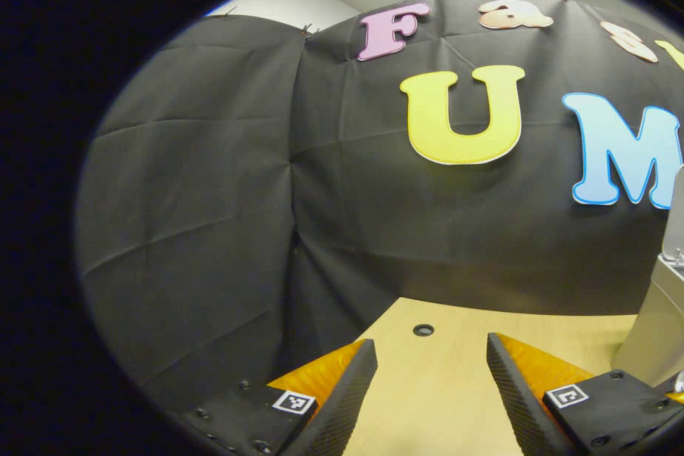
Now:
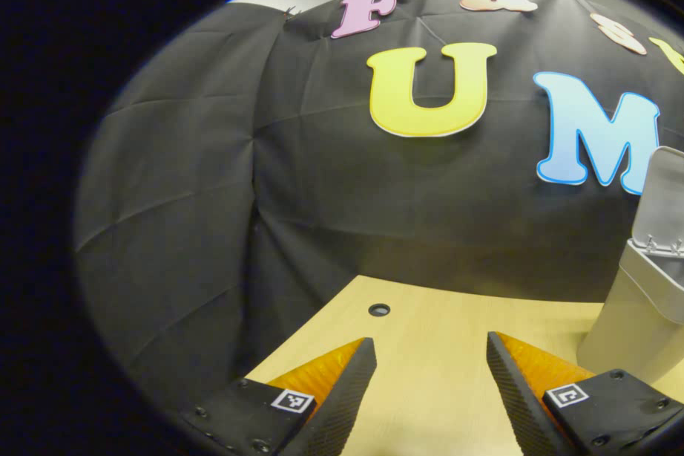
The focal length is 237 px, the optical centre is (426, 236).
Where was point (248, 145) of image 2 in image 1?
[286, 170]
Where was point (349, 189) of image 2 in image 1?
[392, 214]
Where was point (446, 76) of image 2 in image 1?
[479, 102]
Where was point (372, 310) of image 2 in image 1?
[416, 330]
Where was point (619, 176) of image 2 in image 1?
[648, 192]
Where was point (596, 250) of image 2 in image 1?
[628, 265]
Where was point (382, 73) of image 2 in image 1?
[417, 99]
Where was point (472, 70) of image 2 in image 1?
[505, 95]
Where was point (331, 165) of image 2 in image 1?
[373, 192]
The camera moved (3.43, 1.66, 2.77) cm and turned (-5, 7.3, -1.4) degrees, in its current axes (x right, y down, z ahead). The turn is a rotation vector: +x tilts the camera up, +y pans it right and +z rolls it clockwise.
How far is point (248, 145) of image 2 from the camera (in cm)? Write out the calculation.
Match in image 1: (286, 170)
Lens distortion: too large to triangulate
Estimated depth ≈ 63.2 cm
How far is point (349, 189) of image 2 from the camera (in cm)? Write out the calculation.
Match in image 1: (392, 214)
Lens distortion: too large to triangulate
Estimated depth ≈ 62.5 cm
